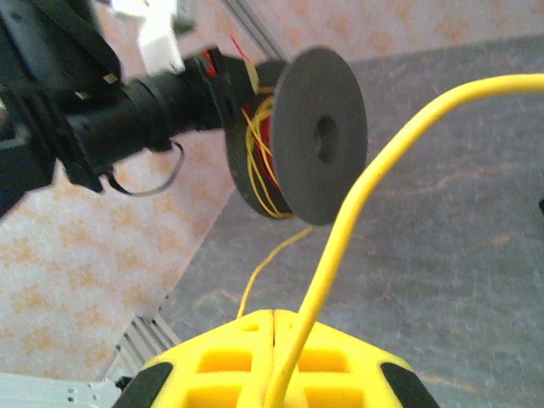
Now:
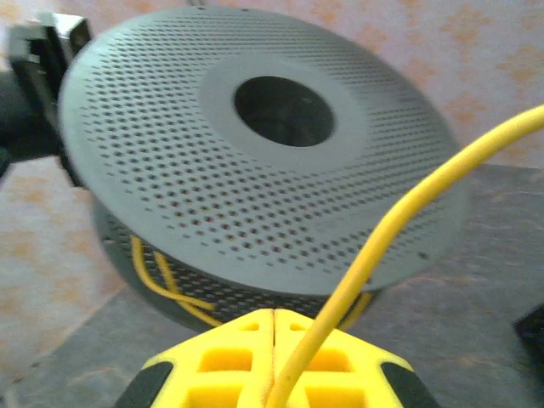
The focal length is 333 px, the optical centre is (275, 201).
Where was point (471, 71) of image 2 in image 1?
out of view
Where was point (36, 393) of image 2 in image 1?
[175, 315]
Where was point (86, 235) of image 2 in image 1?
[168, 196]
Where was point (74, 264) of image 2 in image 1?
[167, 221]
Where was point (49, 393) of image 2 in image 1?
[183, 313]
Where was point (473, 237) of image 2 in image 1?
[509, 124]
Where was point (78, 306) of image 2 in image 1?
[181, 251]
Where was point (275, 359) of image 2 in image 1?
on the gripper
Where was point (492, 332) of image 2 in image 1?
[523, 212]
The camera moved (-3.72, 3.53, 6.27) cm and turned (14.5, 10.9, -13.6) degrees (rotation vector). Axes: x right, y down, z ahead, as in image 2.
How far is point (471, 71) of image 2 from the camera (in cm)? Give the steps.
Match in image 1: out of view, so can't triangulate
Depth by eye ≈ 48.7 cm
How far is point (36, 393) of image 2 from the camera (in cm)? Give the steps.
Match in image 1: (175, 315)
Lens distortion: small
Corrected for the turn = (175, 315) rotated by (-14.5, -10.9, 13.6) degrees = (40, 394)
Parallax in x = 40 − 36 = 4 px, too small to triangulate
Depth by eye ≈ 49.2 cm
